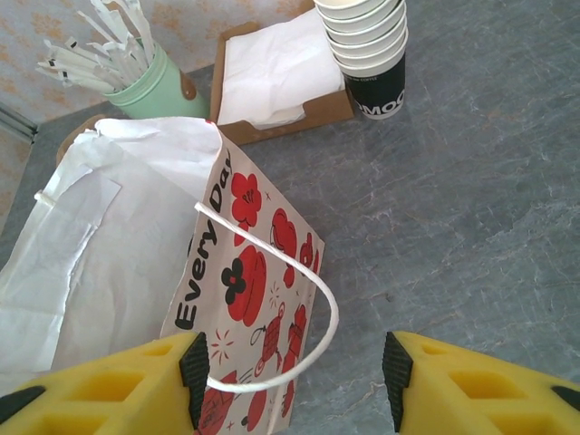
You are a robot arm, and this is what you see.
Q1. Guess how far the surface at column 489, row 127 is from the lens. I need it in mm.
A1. It's roughly 430 mm from the lens.

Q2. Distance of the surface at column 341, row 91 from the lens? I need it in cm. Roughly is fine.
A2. Around 46 cm.

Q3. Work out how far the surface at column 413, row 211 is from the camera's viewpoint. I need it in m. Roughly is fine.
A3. Somewhere near 0.42 m.

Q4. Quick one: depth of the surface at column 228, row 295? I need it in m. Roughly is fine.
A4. That's 0.23 m.

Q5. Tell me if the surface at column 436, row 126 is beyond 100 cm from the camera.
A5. nope

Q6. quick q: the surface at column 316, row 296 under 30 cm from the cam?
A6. nope

